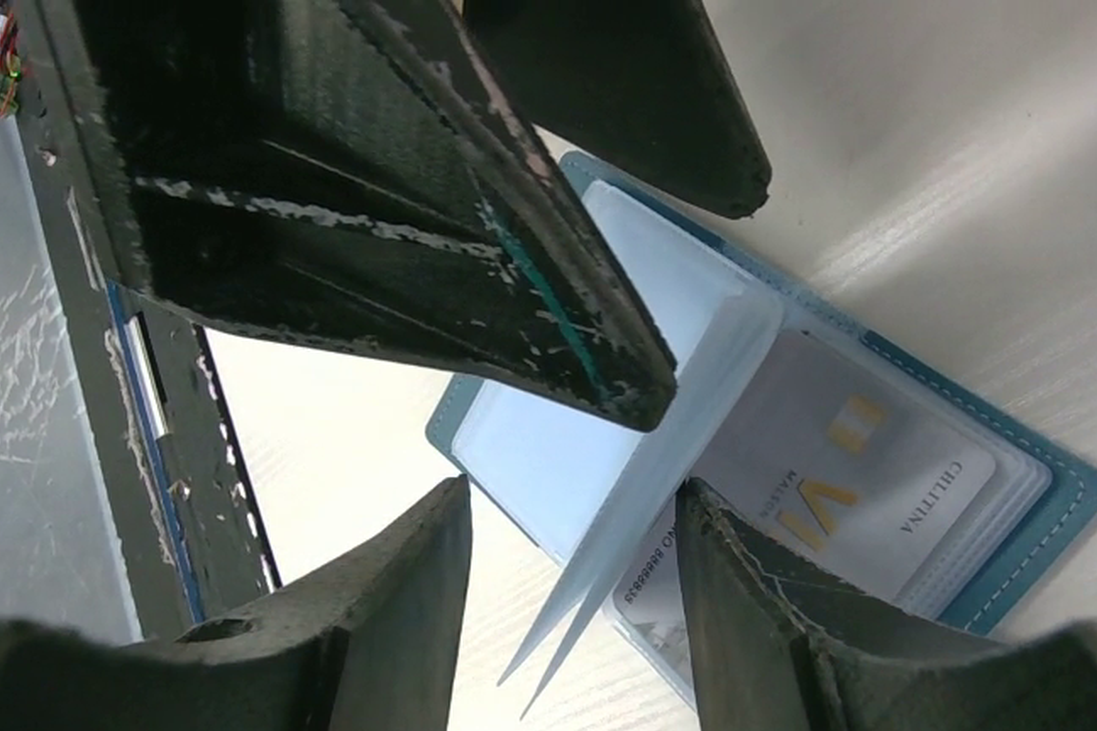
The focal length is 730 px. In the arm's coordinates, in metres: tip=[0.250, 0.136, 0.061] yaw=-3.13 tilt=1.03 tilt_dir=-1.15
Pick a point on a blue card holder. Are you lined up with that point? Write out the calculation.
Blue card holder: at (1058, 516)
Going straight down, the gripper lands at: (689, 474)
Gap right in the image ≈ 0.084 m
Gap up in the image ≈ -0.005 m
Image right, in the arm's axes = (cos(yaw), sin(yaw)) = (cos(-3.13), sin(-3.13)) = (-1.000, -0.012)
Image up, in the arm's axes = (-sin(yaw), cos(yaw)) = (0.012, -1.000)
Move = gap right × image right + gap up × image up = 0.084 × (-1.000, -0.012) + (-0.005) × (0.012, -1.000) = (-0.084, 0.004) m
New position = tip + move = (0.250, 0.136) + (-0.084, 0.004) = (0.166, 0.140) m
Distance to move = √((-0.084)² + 0.004²) = 0.084 m
Lined up (within 0.02 m)? 0.084 ≥ 0.02, so no
